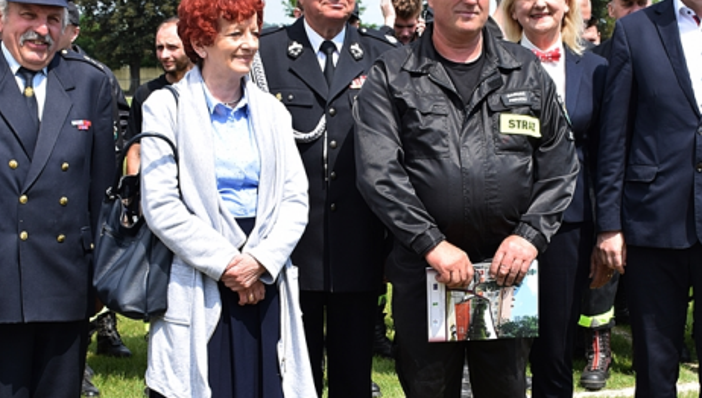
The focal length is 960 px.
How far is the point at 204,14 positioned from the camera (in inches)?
150

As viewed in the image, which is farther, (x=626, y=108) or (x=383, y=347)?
(x=383, y=347)

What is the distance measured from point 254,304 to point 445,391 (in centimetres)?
88

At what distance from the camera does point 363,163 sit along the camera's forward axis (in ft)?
12.6

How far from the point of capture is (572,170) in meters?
4.02

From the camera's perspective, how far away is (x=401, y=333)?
4010 millimetres

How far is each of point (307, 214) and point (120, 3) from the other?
56.6 metres

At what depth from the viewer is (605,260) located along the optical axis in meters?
4.38

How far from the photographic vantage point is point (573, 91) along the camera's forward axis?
4.53 meters

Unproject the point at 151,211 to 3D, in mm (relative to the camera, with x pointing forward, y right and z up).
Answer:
(3770, -767, -52)

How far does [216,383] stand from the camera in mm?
3821

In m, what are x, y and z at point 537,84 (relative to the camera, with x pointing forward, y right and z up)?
(3.96, 0.77, 0.48)

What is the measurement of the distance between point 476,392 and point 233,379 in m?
1.03

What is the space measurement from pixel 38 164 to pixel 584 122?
243 cm

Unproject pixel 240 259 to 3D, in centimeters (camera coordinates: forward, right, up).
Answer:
(377, -43, -24)

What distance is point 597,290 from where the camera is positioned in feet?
23.9

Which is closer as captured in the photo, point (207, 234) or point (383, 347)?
point (207, 234)

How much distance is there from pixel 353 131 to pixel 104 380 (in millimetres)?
3978

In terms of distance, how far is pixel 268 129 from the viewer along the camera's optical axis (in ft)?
12.9

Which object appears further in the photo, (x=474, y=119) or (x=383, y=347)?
(x=383, y=347)

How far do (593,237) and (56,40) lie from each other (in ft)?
8.49
